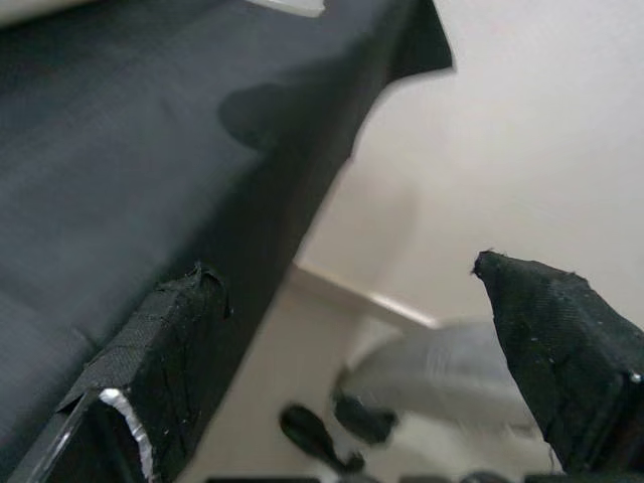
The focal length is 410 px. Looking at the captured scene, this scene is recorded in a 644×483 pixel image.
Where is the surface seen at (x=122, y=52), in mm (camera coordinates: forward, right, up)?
(175, -88, 81)

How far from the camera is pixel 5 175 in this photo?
123mm

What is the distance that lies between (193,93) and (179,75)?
1.4cm

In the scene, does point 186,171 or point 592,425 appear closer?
point 592,425

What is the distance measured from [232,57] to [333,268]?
0.708 metres

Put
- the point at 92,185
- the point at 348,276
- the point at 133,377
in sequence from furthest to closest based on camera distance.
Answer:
1. the point at 348,276
2. the point at 92,185
3. the point at 133,377

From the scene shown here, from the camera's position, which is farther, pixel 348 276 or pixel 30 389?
pixel 348 276

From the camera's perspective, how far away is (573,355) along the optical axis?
7.1 cm

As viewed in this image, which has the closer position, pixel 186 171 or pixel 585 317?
pixel 585 317

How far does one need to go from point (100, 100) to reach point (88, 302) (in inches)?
3.46

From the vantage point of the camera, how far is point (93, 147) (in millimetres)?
139

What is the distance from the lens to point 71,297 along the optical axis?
0.345ft

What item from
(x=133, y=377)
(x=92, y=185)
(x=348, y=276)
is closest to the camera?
(x=133, y=377)

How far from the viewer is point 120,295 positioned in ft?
0.358

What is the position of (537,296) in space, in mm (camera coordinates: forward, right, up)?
(83, 43, -11)

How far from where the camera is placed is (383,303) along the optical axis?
0.901m

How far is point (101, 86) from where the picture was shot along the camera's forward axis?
15.9 centimetres

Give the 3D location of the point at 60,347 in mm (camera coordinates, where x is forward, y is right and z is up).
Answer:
(97, -63, -25)

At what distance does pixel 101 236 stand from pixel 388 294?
82.1cm

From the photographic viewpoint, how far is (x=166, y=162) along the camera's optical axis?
14.3 centimetres

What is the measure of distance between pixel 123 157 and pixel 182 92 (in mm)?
46

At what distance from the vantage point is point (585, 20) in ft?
1.520

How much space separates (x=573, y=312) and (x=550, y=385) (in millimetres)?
15
